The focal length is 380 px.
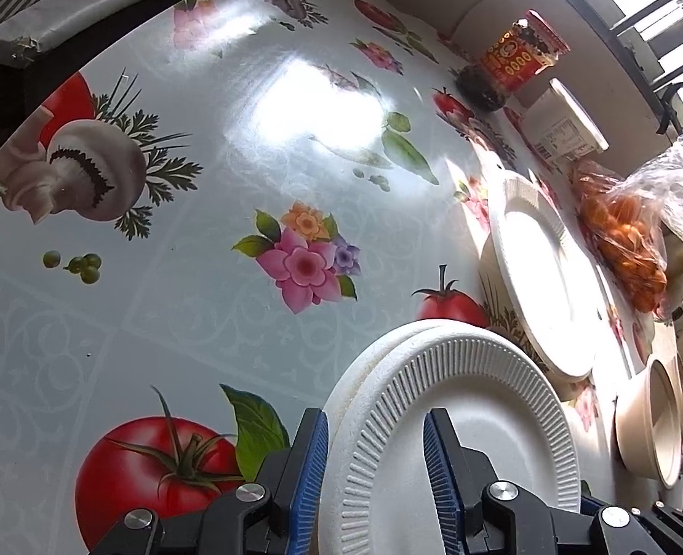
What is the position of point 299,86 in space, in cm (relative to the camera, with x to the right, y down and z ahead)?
(-3.0, -12.8, 22.9)

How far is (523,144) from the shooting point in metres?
0.43

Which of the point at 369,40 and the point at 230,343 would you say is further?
the point at 369,40

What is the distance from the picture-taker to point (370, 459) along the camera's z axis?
0.13 meters

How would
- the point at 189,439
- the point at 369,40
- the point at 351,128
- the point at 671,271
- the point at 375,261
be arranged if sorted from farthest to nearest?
the point at 671,271, the point at 369,40, the point at 351,128, the point at 375,261, the point at 189,439

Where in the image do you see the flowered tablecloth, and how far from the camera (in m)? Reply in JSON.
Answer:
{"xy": [178, 293], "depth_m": 0.135}

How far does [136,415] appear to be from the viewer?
4.24 inches

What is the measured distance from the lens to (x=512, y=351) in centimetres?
17.9

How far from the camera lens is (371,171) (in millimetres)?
225

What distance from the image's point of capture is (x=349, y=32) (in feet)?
1.03

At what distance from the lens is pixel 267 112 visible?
0.20 meters

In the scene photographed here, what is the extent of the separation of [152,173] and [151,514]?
136mm

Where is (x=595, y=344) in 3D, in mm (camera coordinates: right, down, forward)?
(223, 54, 276)

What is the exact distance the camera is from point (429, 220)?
23.2 centimetres

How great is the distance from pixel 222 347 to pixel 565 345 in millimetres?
258

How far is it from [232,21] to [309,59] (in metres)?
0.07

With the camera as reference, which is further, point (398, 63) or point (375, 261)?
point (398, 63)

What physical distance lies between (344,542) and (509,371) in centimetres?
12.2
